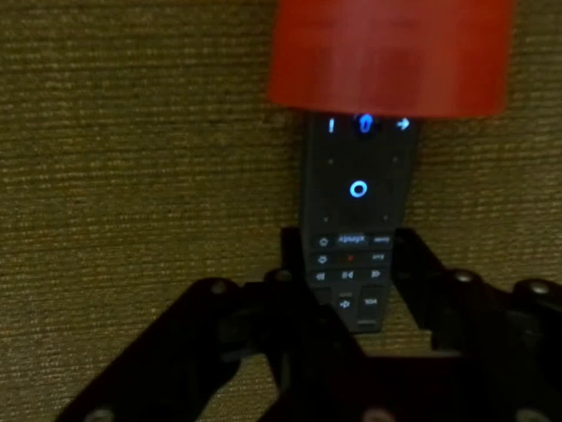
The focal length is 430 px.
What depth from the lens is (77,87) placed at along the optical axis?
16.6cm

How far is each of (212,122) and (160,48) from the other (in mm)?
34

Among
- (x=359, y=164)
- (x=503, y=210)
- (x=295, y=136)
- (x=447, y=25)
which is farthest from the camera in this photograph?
(x=503, y=210)

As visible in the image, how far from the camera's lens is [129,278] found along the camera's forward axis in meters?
0.201

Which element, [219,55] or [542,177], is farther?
[542,177]

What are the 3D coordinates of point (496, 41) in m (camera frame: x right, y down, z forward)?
(0.059, -0.047, 0.120)

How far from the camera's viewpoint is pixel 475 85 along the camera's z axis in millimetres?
119

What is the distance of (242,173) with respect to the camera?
185 mm

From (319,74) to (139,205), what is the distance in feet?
0.342

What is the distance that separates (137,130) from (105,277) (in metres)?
0.073

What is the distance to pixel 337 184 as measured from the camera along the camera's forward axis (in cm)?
16.4

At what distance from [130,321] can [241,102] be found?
0.121m

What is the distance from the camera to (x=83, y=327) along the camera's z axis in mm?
210

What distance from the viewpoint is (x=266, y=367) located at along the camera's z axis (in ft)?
0.758

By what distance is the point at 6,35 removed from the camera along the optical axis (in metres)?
0.156

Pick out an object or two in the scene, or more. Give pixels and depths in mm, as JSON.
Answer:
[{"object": "black remote control", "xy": [357, 170], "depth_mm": 162}]

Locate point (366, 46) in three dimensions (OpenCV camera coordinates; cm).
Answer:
(2.2, -4.3, 11.4)

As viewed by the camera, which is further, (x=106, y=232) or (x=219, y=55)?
(x=106, y=232)
